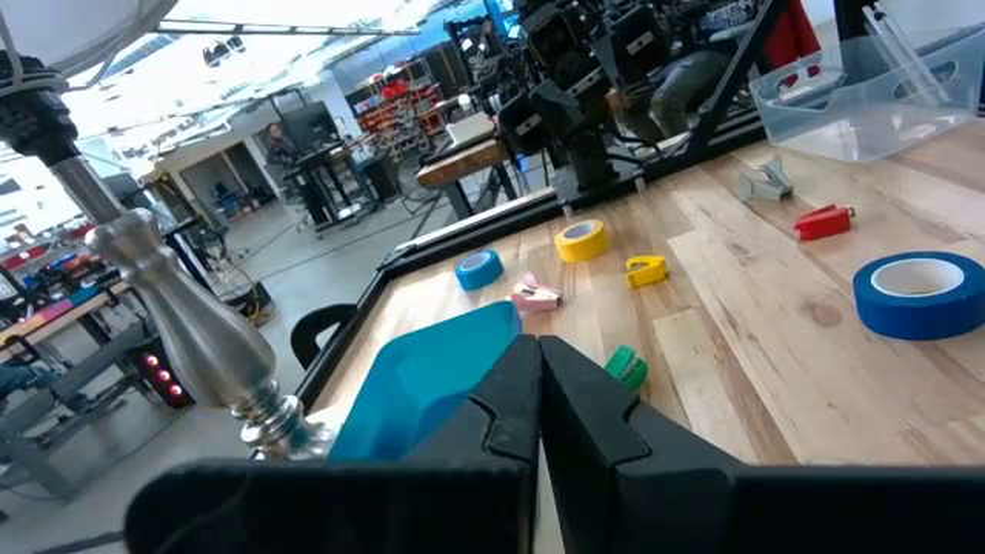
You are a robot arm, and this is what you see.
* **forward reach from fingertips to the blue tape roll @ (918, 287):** 190mm
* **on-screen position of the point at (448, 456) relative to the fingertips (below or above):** Below
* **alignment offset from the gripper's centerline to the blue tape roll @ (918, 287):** Right by 250mm; down by 52mm
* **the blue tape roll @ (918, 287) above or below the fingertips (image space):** Above
